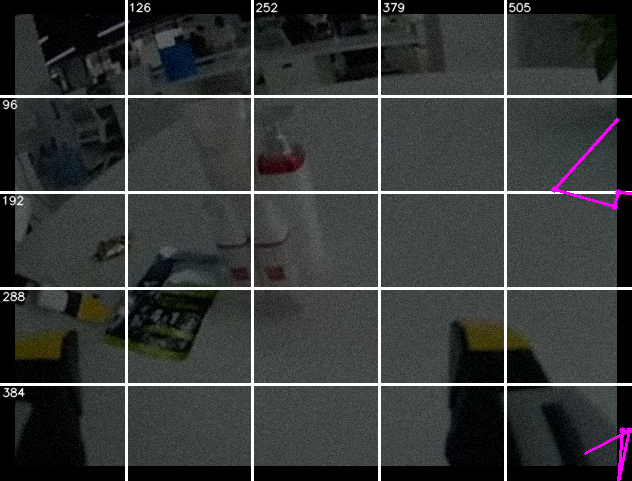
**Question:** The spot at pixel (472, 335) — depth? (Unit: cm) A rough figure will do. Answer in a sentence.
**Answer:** The depth at the spot at pixel (472, 335) is 9 cm.

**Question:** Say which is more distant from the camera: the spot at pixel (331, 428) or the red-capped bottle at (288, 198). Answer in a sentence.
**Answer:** Of the spot at pixel (331, 428) and the red-capped bottle at (288, 198), the one farther from the camera is the red-capped bottle at (288, 198).

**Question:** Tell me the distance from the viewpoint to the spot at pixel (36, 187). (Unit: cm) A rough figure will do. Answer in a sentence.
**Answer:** From the viewpoint of this photo, the spot at pixel (36, 187) is 162 cm away.

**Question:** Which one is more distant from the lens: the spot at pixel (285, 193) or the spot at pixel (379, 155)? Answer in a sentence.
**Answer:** Comparing how far the spot at pixel (285, 193) and the spot at pixel (379, 155) are from the camera, the farther is the spot at pixel (379, 155).

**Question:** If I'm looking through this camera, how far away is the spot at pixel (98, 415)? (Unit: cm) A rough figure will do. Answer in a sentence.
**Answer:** The spot at pixel (98, 415) has a depth from the camera of 21 cm.

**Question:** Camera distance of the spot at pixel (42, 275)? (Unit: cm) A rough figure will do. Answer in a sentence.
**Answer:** The spot at pixel (42, 275) appears at a camera distance of 39 cm.

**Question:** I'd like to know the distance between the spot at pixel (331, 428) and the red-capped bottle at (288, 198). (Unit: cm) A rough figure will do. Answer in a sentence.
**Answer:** The straight-line distance between the spot at pixel (331, 428) and the red-capped bottle at (288, 198) is 18 cm.

